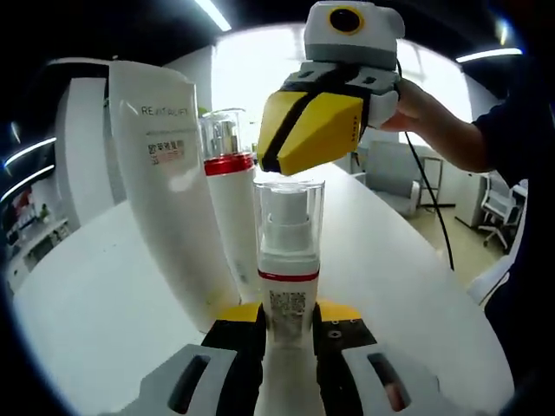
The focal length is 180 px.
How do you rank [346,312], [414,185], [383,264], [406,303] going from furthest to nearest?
1. [414,185]
2. [383,264]
3. [406,303]
4. [346,312]

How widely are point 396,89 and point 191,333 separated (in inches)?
9.64

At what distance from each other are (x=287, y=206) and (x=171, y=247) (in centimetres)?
5.1

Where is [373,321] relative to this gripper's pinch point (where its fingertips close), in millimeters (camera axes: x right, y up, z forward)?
(77, -37, 2)

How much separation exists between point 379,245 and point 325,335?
0.198 metres

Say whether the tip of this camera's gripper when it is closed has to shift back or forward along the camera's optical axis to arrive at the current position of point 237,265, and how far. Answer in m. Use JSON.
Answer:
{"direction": "forward", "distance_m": 0.028}

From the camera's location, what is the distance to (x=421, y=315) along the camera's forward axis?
116 millimetres

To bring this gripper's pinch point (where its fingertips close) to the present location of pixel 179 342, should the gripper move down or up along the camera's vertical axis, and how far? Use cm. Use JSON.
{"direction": "down", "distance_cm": 5.7}

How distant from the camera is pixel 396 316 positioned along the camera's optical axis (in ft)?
0.406

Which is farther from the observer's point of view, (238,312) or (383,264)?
(383,264)

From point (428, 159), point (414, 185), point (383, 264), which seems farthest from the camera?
point (428, 159)

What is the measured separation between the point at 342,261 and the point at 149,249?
0.198m

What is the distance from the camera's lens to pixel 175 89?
0.060m

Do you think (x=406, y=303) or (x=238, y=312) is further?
(x=406, y=303)

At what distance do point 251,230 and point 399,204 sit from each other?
5.037 ft

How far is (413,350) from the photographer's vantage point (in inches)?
3.47

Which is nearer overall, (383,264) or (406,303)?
(406,303)

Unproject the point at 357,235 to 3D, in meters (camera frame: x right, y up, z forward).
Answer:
(0.107, -0.025, 0.261)

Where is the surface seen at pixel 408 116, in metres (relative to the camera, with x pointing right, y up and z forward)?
(0.120, 0.101, 0.131)

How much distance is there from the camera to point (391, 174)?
4.869 feet

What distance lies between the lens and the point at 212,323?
0.090 meters

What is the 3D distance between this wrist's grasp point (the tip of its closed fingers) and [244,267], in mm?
46

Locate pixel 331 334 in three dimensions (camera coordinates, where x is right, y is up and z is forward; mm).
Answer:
(20, -51, 68)

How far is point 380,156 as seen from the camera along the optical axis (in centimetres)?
153.8

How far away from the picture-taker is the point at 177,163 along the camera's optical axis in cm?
6.7

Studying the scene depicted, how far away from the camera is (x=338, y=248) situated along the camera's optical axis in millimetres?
235

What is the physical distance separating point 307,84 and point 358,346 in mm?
134
